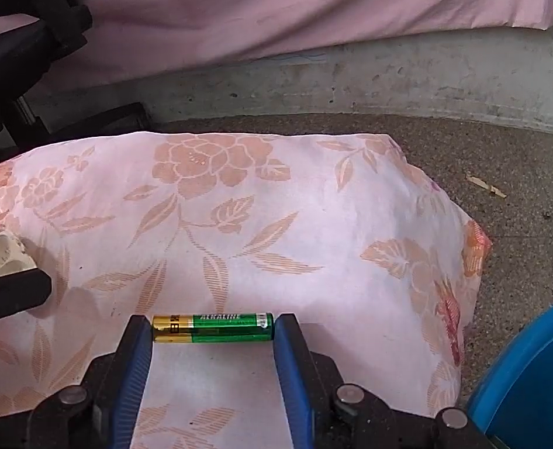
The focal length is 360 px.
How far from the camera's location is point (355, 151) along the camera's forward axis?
191 mm

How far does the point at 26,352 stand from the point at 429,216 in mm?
216

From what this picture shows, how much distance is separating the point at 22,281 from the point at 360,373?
0.145 meters

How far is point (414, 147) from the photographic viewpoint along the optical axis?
936 millimetres

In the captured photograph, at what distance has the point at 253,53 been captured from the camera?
33.00 inches

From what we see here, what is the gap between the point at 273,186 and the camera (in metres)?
0.176

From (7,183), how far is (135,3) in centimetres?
74.3

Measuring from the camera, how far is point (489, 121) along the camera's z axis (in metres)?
0.992

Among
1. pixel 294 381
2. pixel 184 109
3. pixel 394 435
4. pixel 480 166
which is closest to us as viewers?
pixel 394 435

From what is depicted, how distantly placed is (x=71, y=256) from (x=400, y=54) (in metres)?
0.971

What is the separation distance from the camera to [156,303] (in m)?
0.139

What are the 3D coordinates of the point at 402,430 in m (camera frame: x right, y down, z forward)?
(0.035, 0.051, 0.077)

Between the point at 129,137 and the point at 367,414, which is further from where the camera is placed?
the point at 129,137

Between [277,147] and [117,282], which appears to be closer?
[117,282]

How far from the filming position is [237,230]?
0.159 metres

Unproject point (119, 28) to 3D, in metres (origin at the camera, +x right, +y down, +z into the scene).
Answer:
(-0.377, -0.511, 0.756)

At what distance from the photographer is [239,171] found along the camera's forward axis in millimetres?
185

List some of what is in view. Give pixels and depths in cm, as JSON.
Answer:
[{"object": "floral cloth", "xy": [227, 228], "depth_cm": 16.0}]
